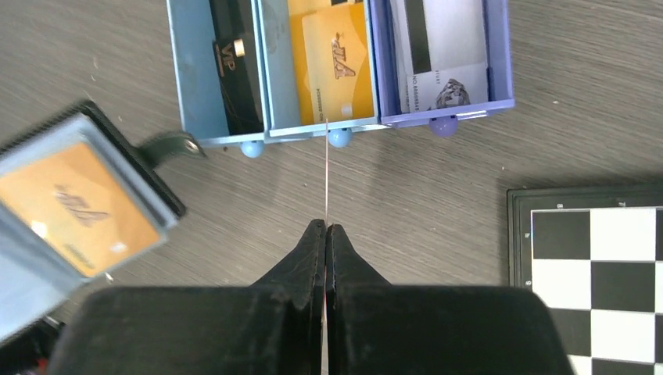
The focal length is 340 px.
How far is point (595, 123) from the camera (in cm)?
23.6
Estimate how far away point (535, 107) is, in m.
0.246
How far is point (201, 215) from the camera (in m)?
0.349
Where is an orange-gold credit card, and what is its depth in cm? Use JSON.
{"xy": [62, 193], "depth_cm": 20.6}
